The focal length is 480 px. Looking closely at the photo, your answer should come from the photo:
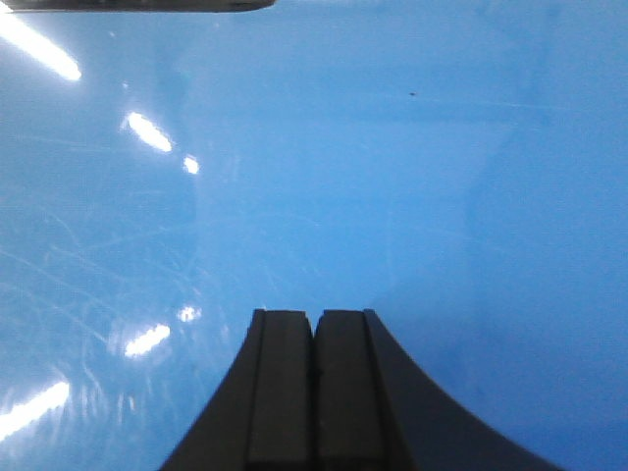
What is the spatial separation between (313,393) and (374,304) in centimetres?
13.1

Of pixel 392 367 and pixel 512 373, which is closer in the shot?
pixel 392 367

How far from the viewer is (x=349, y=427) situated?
2.92 inches

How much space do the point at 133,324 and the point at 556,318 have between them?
0.18m

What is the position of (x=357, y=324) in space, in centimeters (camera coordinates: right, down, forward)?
(0.9, 2.2, 10.0)

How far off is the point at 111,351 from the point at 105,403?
0.02 m

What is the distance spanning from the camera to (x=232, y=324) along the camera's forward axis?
211mm

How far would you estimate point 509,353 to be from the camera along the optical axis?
205mm

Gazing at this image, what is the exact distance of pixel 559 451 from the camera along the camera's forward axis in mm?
191

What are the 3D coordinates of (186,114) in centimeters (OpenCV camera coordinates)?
(-5.6, -4.7, 21.7)

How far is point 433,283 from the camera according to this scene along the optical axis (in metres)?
0.21

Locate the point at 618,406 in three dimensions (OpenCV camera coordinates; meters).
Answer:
(0.123, 0.075, 0.196)

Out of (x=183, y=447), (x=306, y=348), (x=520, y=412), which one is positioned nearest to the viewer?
(x=183, y=447)

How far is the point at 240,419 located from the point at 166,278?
0.487 feet

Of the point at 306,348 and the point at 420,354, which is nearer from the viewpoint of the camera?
the point at 306,348

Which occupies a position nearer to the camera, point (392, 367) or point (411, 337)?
point (392, 367)

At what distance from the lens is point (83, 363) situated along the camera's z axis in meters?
0.21

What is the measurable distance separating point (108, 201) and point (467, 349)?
0.535 feet

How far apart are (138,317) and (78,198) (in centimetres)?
5.7

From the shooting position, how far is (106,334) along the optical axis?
0.695 ft

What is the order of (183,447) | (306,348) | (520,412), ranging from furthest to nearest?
(520,412), (306,348), (183,447)

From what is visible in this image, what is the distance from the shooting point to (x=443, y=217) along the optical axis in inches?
8.06

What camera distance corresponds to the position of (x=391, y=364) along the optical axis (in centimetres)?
8.7
